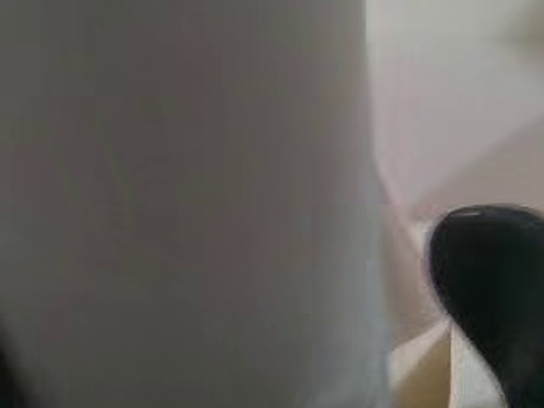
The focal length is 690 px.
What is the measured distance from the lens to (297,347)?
0.06m

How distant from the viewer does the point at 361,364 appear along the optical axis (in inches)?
2.90

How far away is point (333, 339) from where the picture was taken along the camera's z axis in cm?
6.8

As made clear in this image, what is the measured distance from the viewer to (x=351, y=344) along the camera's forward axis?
0.07m

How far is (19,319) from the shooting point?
6.3 centimetres

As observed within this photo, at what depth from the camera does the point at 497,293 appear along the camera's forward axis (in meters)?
0.09

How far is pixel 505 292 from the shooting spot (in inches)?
3.30

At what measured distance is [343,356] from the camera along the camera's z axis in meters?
0.07

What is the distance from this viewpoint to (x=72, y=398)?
0.212ft
